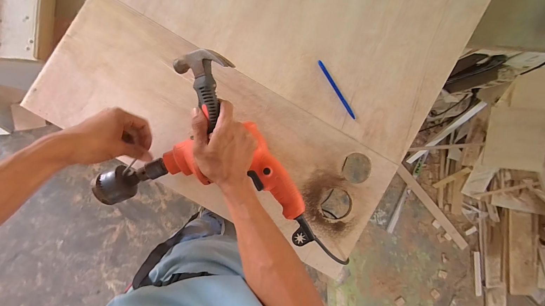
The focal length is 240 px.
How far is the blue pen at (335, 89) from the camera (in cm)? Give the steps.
Opposite edges: (318, 60), (355, 119)
Real size parallel to the image plane: about 14.2 cm
Apparent size = sqrt((355 - 318)^2 + (119 - 60)^2) = 70 px
Distance from the camera = focal length * real size / apparent size = 240 * 14.2 / 70 = 48.7 cm
